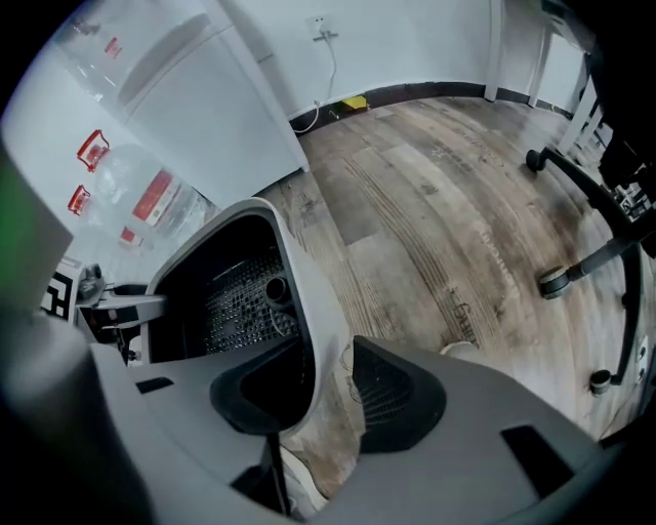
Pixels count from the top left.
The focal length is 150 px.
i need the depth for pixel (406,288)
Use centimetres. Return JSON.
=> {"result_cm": 23.8}
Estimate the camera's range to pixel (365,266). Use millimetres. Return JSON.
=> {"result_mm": 272}
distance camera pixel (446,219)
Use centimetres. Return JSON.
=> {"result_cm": 25.5}
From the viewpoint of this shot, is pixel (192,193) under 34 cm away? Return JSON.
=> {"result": false}
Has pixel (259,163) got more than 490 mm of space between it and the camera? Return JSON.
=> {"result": false}
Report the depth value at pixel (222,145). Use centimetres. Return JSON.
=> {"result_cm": 26.1}
